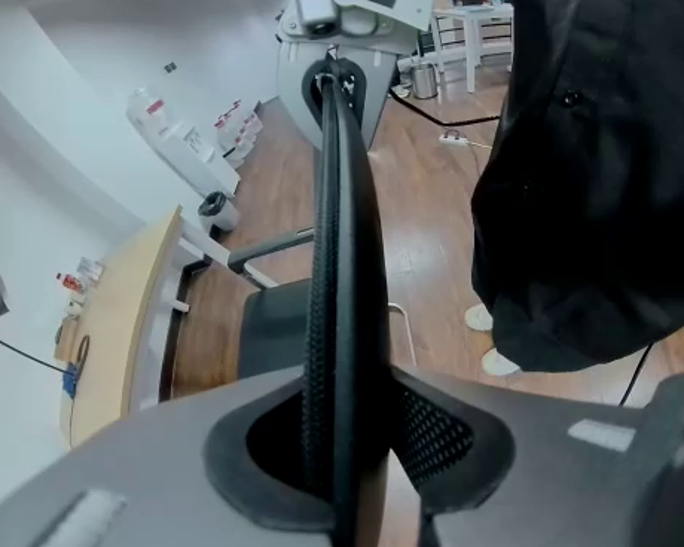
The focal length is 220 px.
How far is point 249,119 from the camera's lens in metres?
2.578

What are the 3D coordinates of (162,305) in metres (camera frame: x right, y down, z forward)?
(-1.396, 0.274, 1.496)

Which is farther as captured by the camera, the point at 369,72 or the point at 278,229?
the point at 278,229

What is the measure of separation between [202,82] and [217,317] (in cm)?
301.9

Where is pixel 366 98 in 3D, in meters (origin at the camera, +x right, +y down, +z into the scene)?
(0.019, -0.141, 0.148)

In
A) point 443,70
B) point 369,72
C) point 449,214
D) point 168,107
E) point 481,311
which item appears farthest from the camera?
point 443,70

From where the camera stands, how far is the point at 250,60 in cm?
310.9

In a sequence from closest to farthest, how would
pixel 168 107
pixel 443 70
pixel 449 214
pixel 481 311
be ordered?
pixel 481 311 < pixel 449 214 < pixel 168 107 < pixel 443 70

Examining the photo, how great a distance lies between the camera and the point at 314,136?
171 millimetres

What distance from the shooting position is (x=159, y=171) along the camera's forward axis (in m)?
1.364

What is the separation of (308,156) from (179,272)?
1568mm

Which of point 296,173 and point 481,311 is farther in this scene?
point 296,173

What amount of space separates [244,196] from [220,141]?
104.2cm

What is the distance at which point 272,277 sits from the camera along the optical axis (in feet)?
4.728

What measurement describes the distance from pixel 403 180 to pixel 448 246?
1.882ft

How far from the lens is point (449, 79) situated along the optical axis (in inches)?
68.37

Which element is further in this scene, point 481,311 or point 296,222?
point 296,222

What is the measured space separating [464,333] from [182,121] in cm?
262.4

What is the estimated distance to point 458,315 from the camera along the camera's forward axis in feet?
3.038

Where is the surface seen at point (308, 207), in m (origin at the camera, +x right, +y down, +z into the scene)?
(-0.253, -0.493, 1.611)

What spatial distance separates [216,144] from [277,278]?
2148 millimetres

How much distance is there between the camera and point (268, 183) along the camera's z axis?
1.983m

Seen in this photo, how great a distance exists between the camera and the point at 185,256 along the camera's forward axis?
64.29 inches
